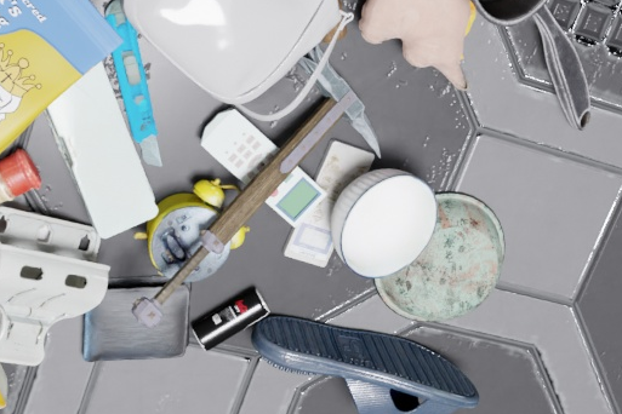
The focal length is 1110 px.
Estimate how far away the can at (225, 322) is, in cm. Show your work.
Opposite edges: (194, 339), (263, 298)
Real size across the line of sight ~ 8.5 cm
Size in the image = sqrt((263 - 194)**2 + (339 - 298)**2) = 80 px
Depth = focal length * real size / size in the image = 1110 * 8.5 / 80 = 117.9 cm
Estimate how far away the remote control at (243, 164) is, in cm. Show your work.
Opposite edges: (209, 120), (308, 210)
Real size across the line of sight ~ 13.7 cm
Size in the image = sqrt((308 - 209)**2 + (210 - 120)**2) = 134 px
Depth = focal length * real size / size in the image = 1110 * 13.7 / 134 = 113.5 cm
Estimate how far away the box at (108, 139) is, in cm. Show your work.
Opposite edges: (72, 84), (132, 229)
Real size across the line of sight ~ 15.1 cm
Size in the image = sqrt((132 - 72)**2 + (229 - 84)**2) = 157 px
Depth = focal length * real size / size in the image = 1110 * 15.1 / 157 = 106.8 cm
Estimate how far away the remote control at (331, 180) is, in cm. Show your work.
Opposite edges: (354, 145), (303, 262)
Real size across the line of sight ~ 13.5 cm
Size in the image = sqrt((354 - 303)**2 + (262 - 145)**2) = 128 px
Depth = focal length * real size / size in the image = 1110 * 13.5 / 128 = 117.1 cm
